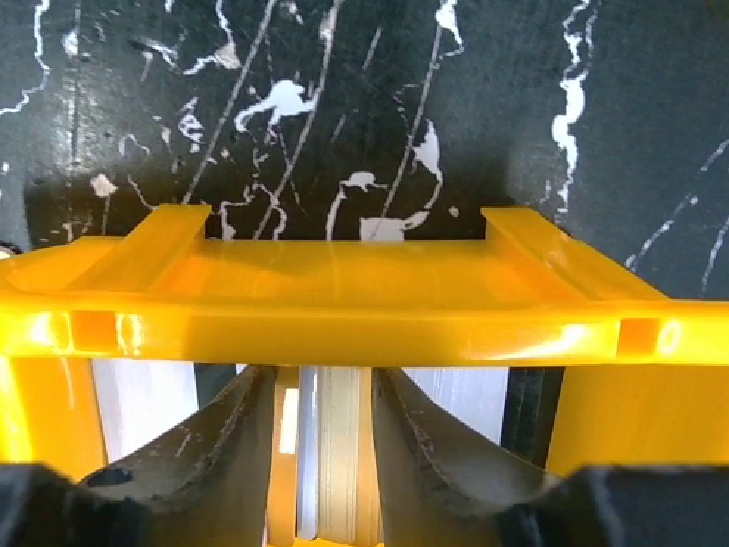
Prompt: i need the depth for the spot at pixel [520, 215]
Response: Depth: 16.3 cm.

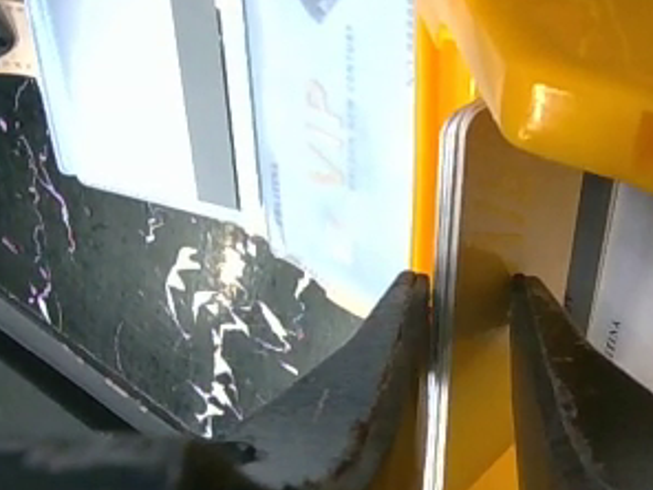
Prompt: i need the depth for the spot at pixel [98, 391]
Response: Depth: 35.2 cm.

